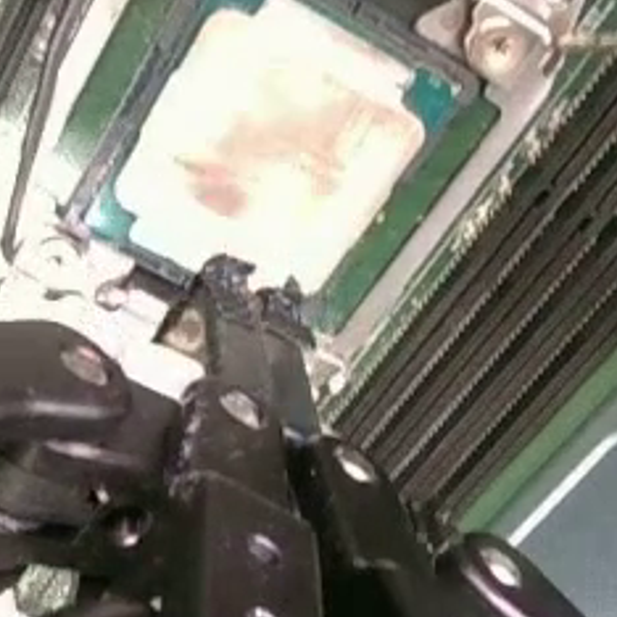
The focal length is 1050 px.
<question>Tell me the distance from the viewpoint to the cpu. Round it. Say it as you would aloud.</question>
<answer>Seven inches.</answer>
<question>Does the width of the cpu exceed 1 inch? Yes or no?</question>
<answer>Yes.</answer>
